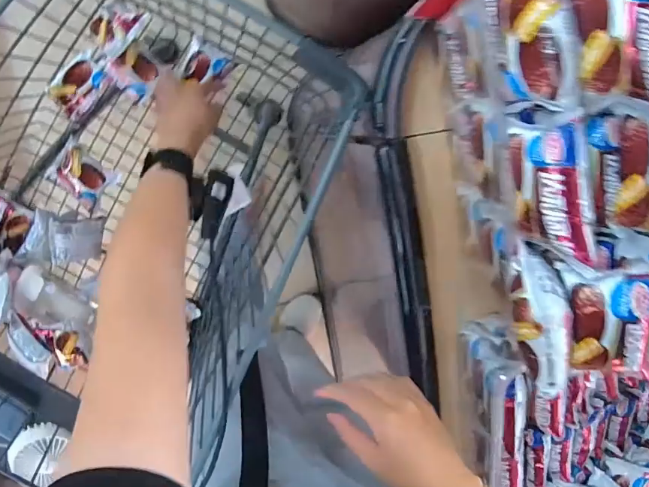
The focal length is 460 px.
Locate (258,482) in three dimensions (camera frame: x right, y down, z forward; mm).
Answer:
(-68, 250, 434)

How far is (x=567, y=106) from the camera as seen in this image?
0.24m

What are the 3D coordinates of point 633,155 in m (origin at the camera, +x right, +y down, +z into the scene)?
(0.199, -0.060, 0.245)

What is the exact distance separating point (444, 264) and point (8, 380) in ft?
1.64

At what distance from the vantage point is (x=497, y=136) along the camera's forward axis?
312mm

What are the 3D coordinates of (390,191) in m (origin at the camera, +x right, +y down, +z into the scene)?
(0.066, -0.052, 0.458)

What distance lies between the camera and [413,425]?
31.6cm

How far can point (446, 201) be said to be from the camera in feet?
1.48

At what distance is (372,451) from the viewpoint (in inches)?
12.53

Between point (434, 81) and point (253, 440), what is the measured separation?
434mm

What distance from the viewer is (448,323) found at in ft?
1.61

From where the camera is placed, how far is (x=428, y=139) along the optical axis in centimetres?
43.4

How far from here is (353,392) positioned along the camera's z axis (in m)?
0.34

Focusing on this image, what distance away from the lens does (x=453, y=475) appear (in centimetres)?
30.8
